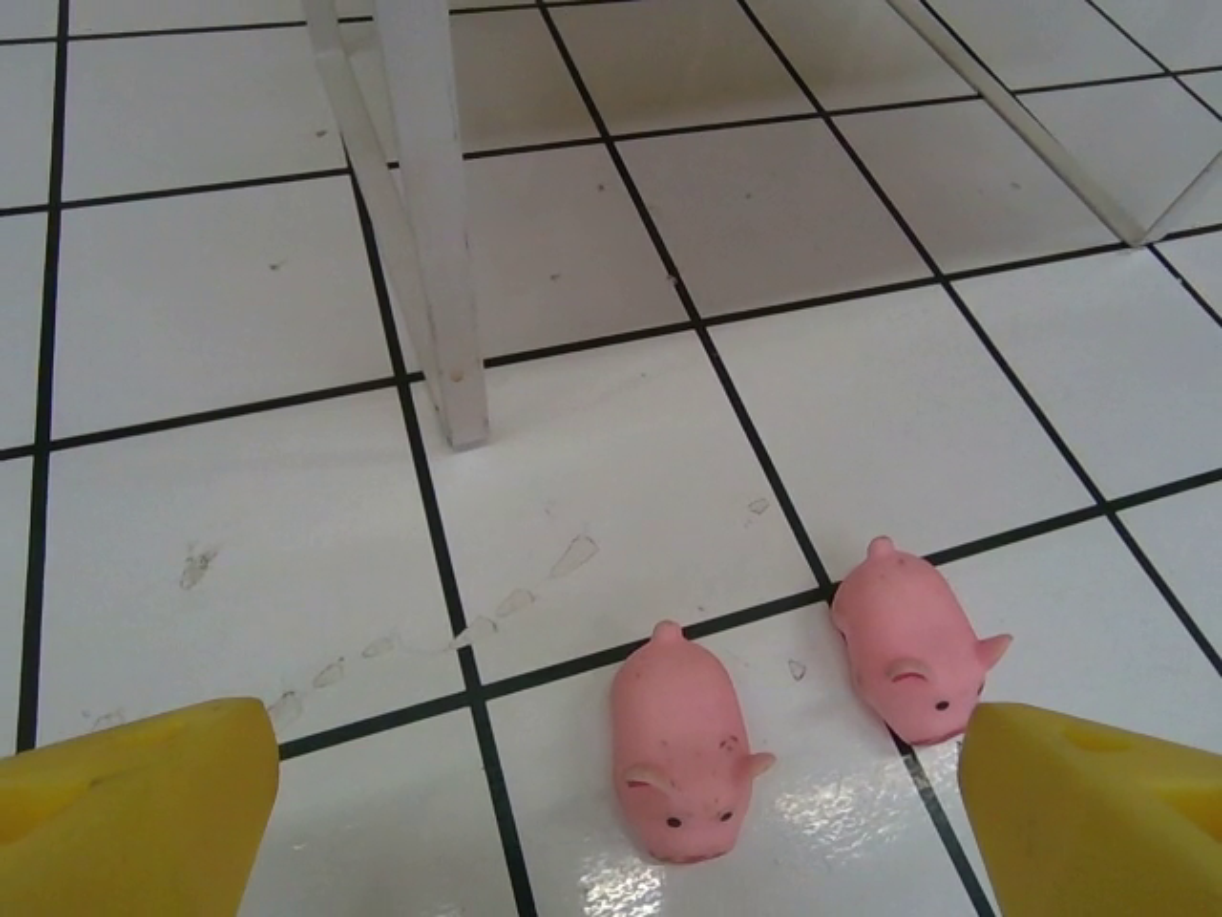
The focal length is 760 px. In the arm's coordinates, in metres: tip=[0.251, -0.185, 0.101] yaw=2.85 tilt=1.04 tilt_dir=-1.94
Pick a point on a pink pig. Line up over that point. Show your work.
Pink pig: at (684, 763)
Spot straight below the gripper: (564, 833)
Offset right in the image ~ 0.023 m
Offset up in the image ~ 0.010 m
Image right, in the arm's axes = (cos(yaw), sin(yaw)) = (cos(2.85), sin(2.85)) = (-0.958, 0.287)
Image up, in the arm's axes = (-sin(yaw), cos(yaw)) = (-0.287, -0.958)
Move = offset right * image right + offset up * image up = 0.023 * (-0.958, 0.287) + 0.010 * (-0.287, -0.958) = (-0.025, -0.003) m
Goal = tip + move = (0.251, -0.185) + (-0.025, -0.003) = (0.226, -0.188) m
Length of the move = sqrt((-0.025)**2 + (-0.003)**2) = 0.025 m
Already lined up (within 0.02 m)? 0.025 >= 0.02, so no
